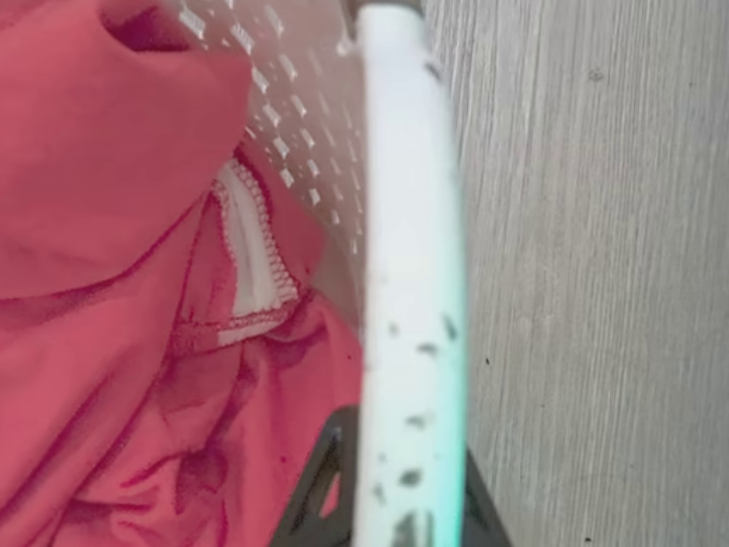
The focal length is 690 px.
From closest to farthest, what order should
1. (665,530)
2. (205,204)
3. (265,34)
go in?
(265,34) → (205,204) → (665,530)

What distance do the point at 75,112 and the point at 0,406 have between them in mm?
79

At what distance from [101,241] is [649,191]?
23.8 centimetres

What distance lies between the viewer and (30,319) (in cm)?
17.0

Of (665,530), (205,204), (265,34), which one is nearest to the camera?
(265,34)

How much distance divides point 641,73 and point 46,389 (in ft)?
0.90

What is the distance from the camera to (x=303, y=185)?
194 mm

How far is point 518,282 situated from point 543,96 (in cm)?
8.6

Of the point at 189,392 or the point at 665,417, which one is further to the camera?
the point at 665,417

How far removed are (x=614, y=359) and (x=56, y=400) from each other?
0.22 m

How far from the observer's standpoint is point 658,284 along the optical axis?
0.975 ft

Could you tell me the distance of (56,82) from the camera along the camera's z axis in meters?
0.13

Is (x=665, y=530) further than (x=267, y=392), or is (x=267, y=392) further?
(x=665, y=530)

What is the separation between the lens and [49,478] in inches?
6.87

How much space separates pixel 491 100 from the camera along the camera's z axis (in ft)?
1.04

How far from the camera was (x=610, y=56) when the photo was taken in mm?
313

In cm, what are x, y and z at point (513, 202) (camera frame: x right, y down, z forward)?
(6.7, -3.2, 31.1)

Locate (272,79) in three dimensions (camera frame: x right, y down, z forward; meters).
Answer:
(-0.021, -0.045, 0.164)

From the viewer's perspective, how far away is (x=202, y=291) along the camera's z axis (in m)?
0.18

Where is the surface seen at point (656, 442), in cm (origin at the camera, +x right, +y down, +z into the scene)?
(12.5, 7.3, 28.8)

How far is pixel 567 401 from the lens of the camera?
0.968ft

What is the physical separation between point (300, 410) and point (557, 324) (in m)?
0.15
